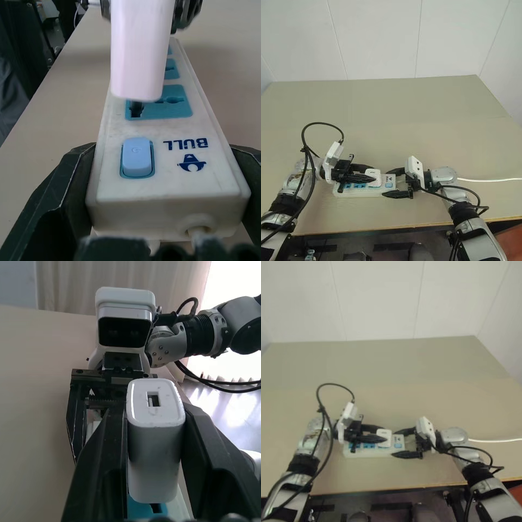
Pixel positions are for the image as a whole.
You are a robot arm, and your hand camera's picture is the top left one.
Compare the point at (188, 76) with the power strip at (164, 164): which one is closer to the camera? the power strip at (164, 164)
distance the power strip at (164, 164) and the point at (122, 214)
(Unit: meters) 0.022 m
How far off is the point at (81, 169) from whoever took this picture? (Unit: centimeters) 7.2 cm
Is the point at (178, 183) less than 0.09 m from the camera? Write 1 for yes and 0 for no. 1
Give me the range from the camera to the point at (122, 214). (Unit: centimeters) 7.0 cm
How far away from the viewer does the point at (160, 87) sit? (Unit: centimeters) 8.5 cm
